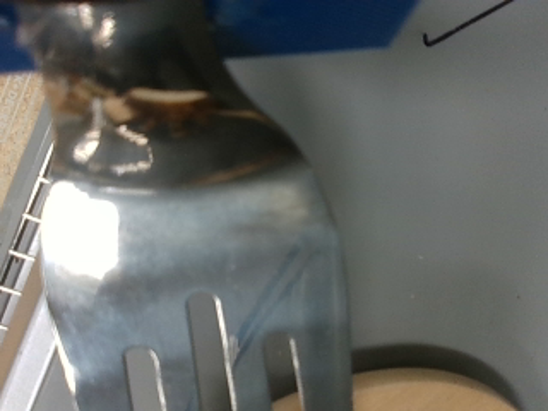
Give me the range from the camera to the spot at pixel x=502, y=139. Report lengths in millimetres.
Approximately 154 millimetres.
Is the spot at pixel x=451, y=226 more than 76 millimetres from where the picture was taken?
Yep.
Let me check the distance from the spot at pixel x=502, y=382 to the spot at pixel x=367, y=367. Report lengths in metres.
Approximately 0.047 metres.
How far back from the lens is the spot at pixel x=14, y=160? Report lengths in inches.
Approximately 14.1 inches.
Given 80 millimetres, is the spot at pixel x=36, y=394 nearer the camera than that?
Nope.
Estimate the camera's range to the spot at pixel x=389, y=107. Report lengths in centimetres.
Approximately 14.6 centimetres.
